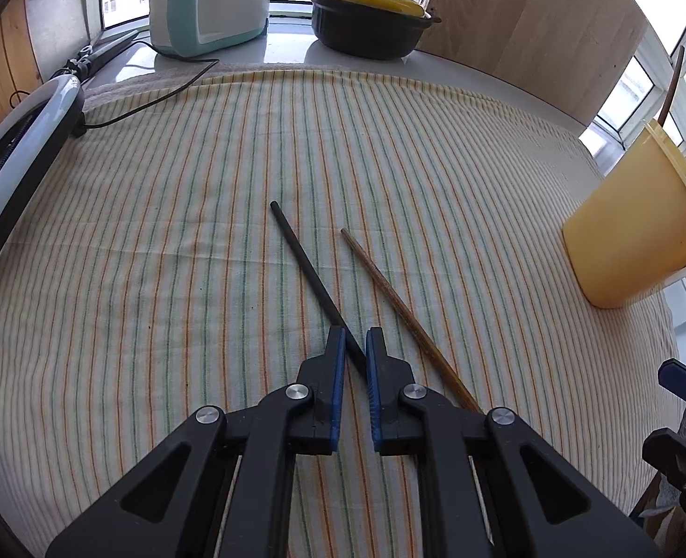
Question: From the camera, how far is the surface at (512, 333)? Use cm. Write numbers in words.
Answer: fifteen centimetres

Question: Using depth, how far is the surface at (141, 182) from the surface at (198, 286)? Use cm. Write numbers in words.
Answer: nine centimetres

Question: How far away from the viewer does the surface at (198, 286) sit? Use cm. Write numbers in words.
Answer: twelve centimetres

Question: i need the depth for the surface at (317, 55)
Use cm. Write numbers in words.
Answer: twenty-seven centimetres

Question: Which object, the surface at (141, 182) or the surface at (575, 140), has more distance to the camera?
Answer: the surface at (575, 140)

